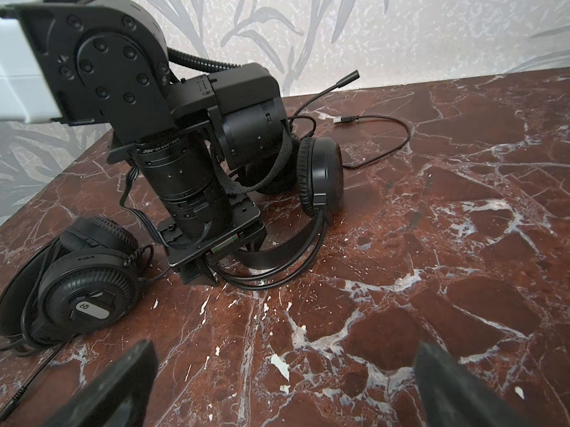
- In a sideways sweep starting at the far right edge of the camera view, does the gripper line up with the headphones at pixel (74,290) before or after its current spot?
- After.
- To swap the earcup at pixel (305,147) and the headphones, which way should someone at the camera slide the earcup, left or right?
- Left.
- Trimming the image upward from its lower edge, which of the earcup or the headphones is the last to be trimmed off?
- The earcup.
